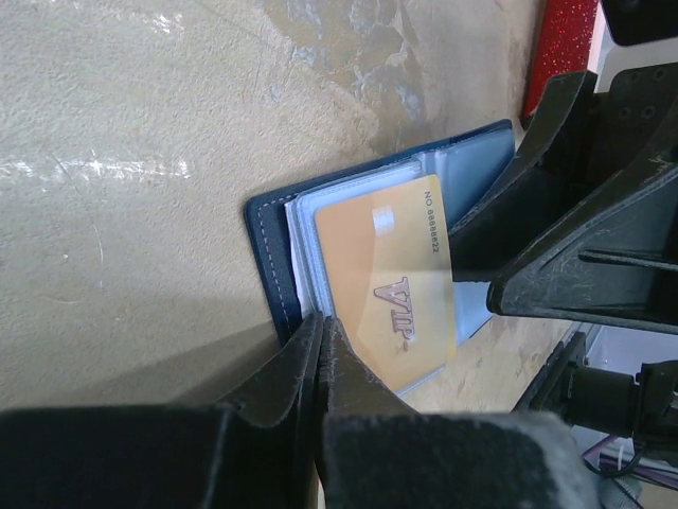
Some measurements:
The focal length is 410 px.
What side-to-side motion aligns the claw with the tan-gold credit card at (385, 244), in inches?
right 0.9 inches

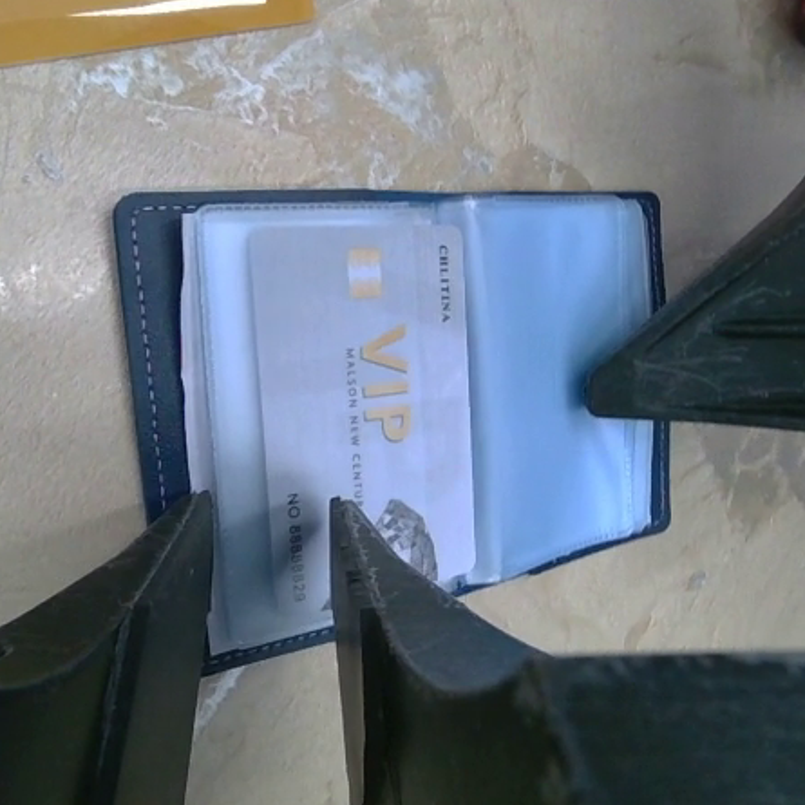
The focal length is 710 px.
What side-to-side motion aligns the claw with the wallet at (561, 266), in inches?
right 3.0 inches

